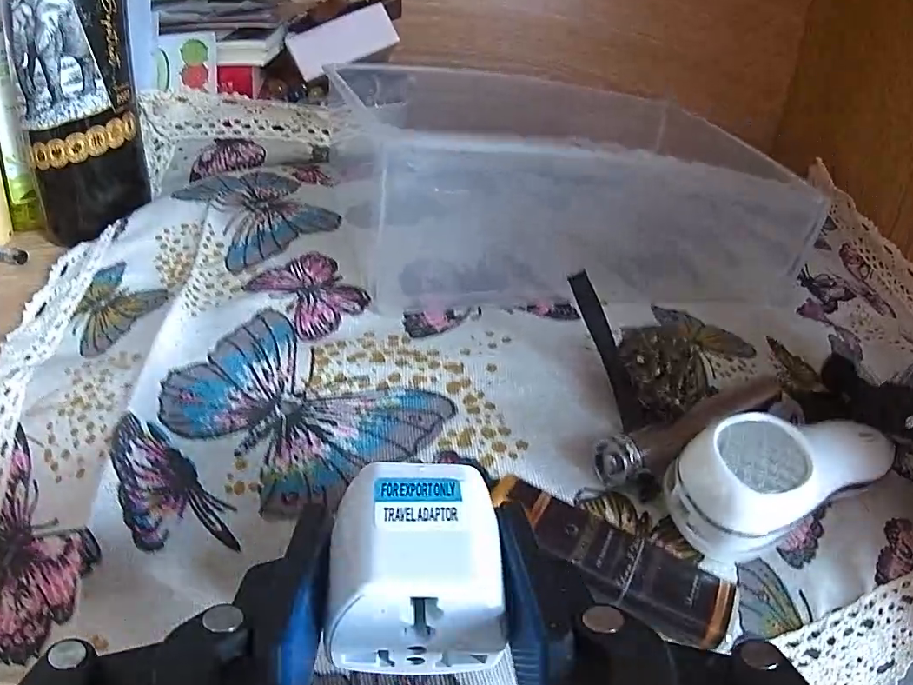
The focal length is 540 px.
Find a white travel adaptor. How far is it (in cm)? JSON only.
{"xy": [416, 601], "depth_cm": 8.6}
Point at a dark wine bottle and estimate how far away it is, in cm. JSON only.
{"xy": [89, 102], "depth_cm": 20.3}
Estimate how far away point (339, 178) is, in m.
0.302
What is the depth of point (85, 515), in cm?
12.3
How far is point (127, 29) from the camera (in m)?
0.207
